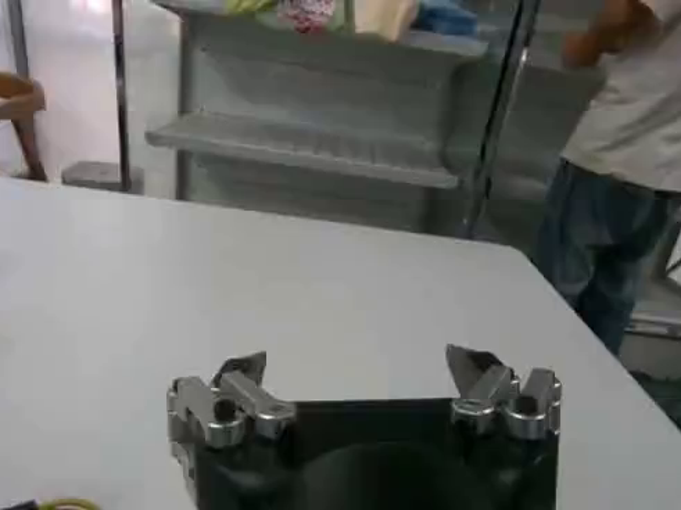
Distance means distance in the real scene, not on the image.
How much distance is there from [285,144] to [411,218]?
582 mm

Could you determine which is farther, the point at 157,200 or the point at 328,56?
the point at 328,56

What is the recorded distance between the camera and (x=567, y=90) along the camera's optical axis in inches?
46.63

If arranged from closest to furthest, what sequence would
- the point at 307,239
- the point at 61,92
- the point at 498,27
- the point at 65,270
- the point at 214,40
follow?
the point at 65,270, the point at 307,239, the point at 498,27, the point at 214,40, the point at 61,92

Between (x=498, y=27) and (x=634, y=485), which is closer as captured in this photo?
(x=634, y=485)

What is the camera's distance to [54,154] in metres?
1.931

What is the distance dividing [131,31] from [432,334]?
3.719 feet

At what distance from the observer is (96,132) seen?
6.184ft

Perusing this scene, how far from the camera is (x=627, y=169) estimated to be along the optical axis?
35.96 inches

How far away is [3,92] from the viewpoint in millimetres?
1646

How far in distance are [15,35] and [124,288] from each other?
187.2 centimetres

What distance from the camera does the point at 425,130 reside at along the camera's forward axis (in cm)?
161.4

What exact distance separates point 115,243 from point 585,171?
0.898 metres

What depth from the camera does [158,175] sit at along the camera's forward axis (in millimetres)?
1462

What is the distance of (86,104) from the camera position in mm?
1844

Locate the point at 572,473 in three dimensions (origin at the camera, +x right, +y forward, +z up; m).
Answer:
(0.153, 0.295, -0.144)

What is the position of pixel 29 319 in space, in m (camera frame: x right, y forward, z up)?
(-0.248, 0.367, -0.051)

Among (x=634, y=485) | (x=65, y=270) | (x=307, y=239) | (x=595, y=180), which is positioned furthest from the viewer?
(x=595, y=180)

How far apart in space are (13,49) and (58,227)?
1.717m

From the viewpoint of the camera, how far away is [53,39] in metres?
1.755

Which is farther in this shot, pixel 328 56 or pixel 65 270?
pixel 328 56

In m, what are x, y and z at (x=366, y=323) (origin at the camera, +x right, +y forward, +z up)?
(0.025, 0.432, -0.065)

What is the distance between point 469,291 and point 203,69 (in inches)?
54.34
